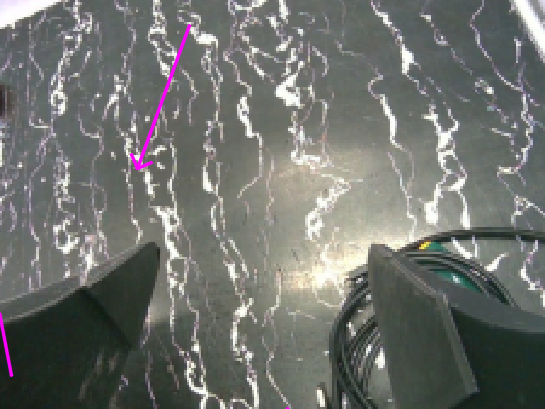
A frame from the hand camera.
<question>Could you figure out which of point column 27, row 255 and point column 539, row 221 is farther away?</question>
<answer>Point column 27, row 255.</answer>
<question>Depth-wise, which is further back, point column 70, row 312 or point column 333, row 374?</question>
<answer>Point column 333, row 374.</answer>
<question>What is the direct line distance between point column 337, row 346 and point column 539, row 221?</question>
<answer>~19.8 cm.</answer>
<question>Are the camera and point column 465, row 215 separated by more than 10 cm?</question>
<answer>Yes.</answer>
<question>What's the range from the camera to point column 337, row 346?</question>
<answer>~30.2 cm.</answer>
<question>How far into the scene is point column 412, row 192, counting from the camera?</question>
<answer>~33.6 cm.</answer>
